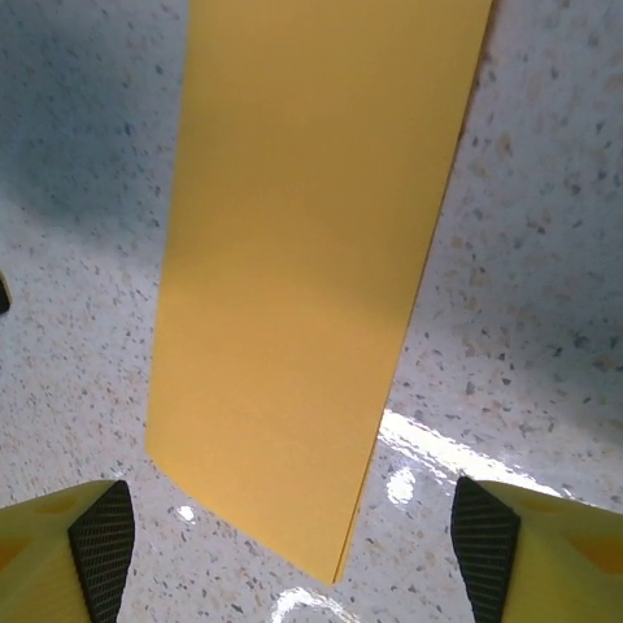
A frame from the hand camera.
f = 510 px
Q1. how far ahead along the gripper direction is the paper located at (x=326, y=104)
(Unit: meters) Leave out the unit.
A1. 0.082

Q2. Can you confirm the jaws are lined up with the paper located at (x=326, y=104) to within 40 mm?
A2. no

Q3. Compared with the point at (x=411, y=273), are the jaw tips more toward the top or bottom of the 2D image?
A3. bottom

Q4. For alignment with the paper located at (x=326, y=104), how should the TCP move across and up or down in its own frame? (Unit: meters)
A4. right: 0.009 and up: 0.063

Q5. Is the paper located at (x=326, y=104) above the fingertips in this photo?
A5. yes

